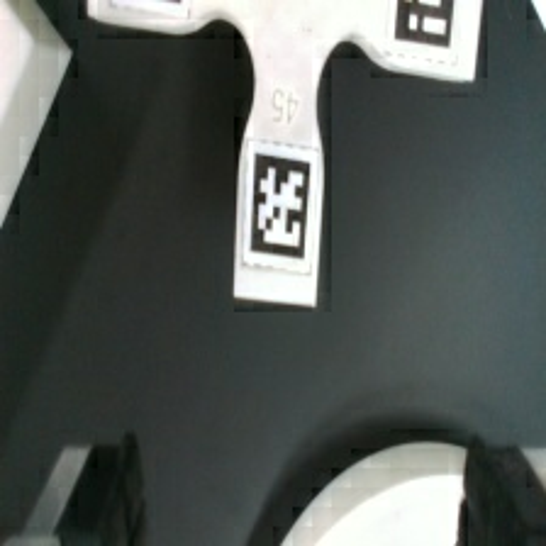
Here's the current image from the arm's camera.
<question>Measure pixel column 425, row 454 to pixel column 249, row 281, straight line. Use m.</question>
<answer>Roughly 0.106 meters in a straight line.</answer>
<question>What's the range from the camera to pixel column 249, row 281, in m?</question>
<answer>0.138 meters, roughly.</answer>
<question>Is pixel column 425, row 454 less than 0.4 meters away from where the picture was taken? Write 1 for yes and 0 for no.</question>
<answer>1</answer>
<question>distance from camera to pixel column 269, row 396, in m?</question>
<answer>0.187 meters or so.</answer>
